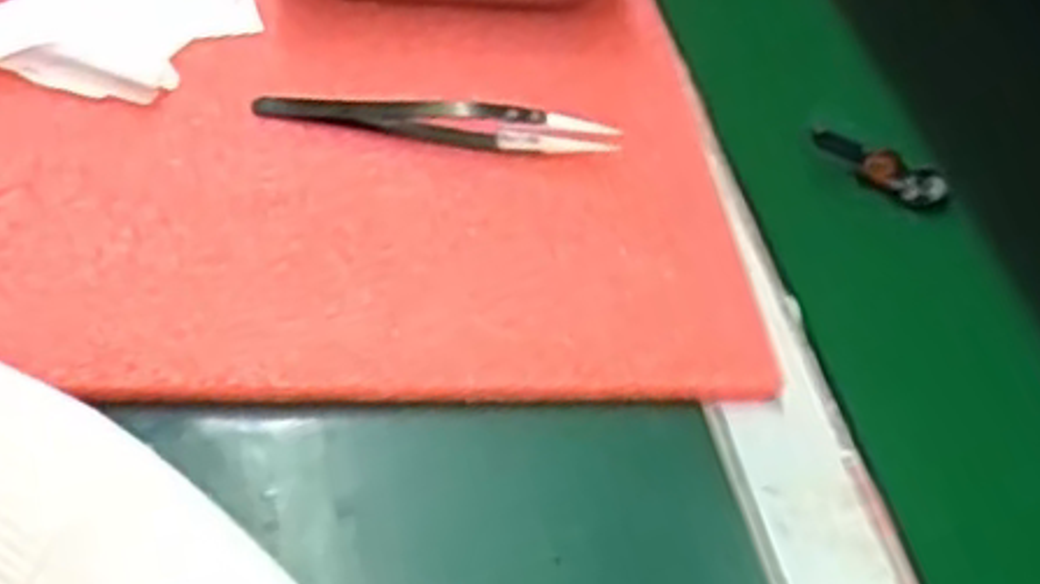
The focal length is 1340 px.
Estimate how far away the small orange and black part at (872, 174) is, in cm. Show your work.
Edges: (812, 141), (949, 199)
Actual span ≈ 5.4 cm
Span in pixels = sqrt((949 - 812)^2 + (199 - 141)^2) = 149 px
Depth = focal length * actual span / span in pixels = 1340 * 5.4 / 149 = 48.6 cm
